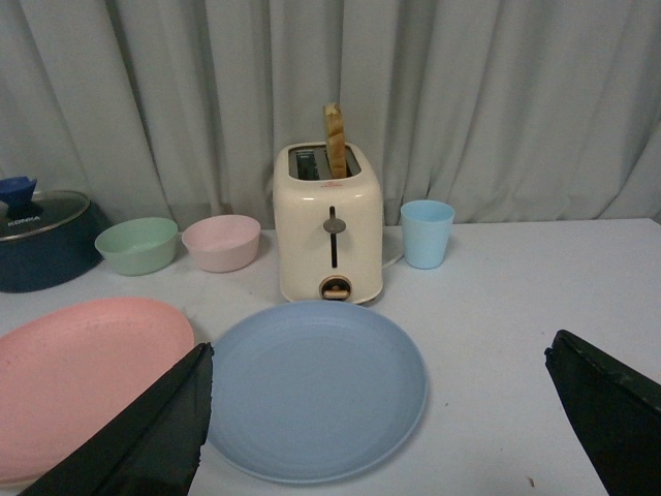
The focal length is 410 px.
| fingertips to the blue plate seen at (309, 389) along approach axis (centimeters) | 22 |
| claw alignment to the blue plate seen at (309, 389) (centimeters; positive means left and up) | +3, -26 |
